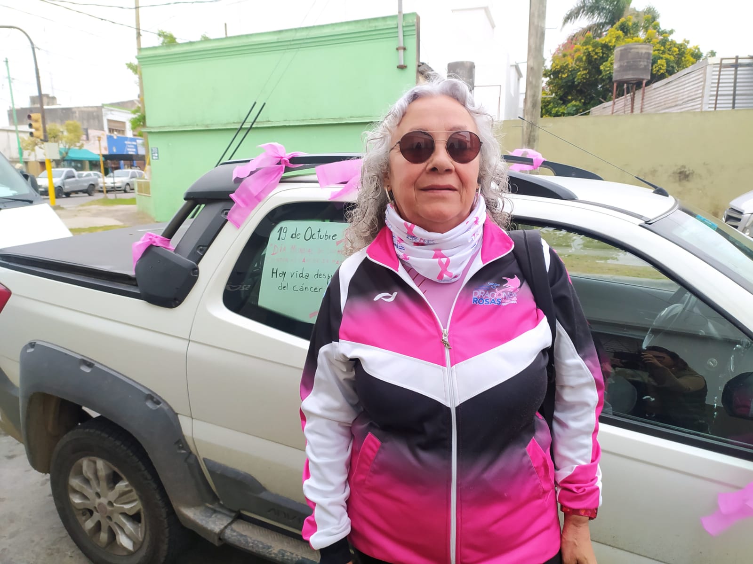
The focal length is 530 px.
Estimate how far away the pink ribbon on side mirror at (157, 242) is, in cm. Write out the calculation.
Opposite edges: (132, 257), (169, 239)
Actual size ≈ 16.9 cm
Size in the image = sqrt((169 - 132)^2 + (257 - 239)^2) = 41 px
Depth = focal length * actual size / size in the image = 530 * 16.9 / 41 = 218.5 cm
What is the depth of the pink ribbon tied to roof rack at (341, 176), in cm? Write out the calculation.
Opposite edges: (315, 169), (361, 169)
Actual size ≈ 16.9 cm
Size in the image = 361 - 315 = 46 px
Depth = focal length * actual size / size in the image = 530 * 16.9 / 46 = 194.7 cm
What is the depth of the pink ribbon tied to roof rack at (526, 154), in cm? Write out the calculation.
Opposite edges: (511, 155), (541, 155)
Actual size ≈ 13.6 cm
Size in the image = 541 - 511 = 30 px
Depth = focal length * actual size / size in the image = 530 * 13.6 / 30 = 240.3 cm
